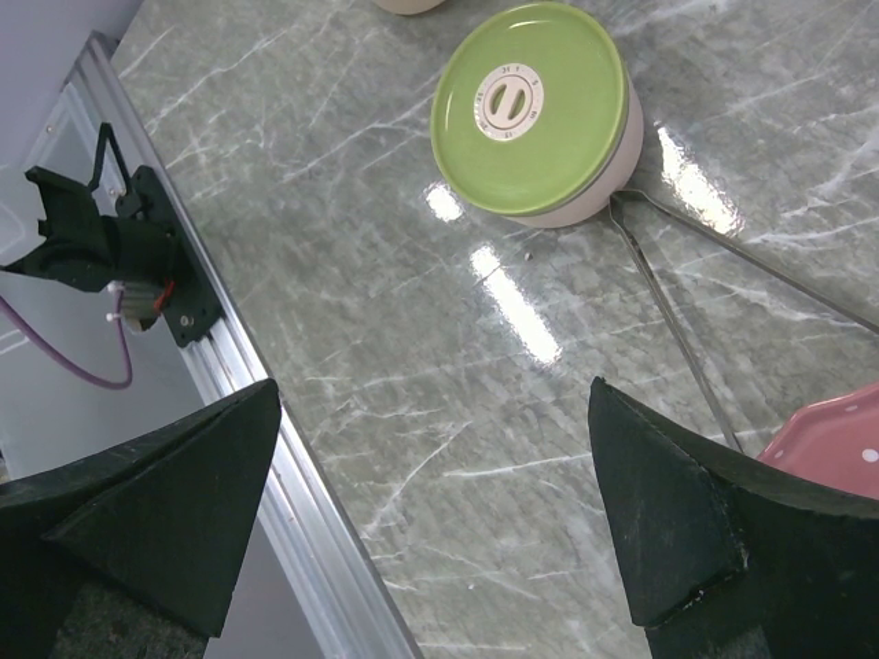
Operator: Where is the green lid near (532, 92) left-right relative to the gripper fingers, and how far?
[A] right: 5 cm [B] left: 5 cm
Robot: A
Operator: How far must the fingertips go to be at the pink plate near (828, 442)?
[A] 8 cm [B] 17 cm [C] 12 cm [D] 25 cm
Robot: D
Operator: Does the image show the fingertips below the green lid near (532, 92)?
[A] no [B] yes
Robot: B
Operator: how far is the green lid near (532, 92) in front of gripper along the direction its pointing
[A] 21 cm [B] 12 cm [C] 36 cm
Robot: A
